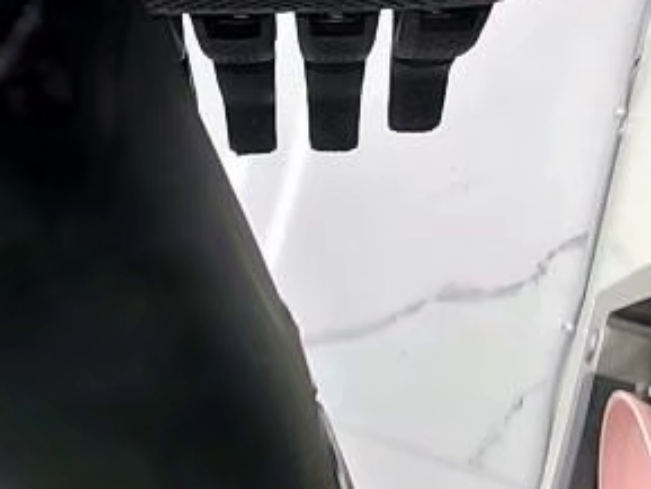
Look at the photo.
How far from the spot at (534, 291) is the spot at (631, 46) (mm)? Leave out the unit.
Answer:
259
How far from the spot at (314, 28) is the spot at (266, 145) (mm)? Leave out the unit.
Answer:
37
How far from the spot at (406, 172) is the spot at (143, 285) (mm)? Leave out the unit.
Answer:
650
Depth to the spot at (143, 285), please. Report lengths in mm. Leave out the unit.
Answer:
60
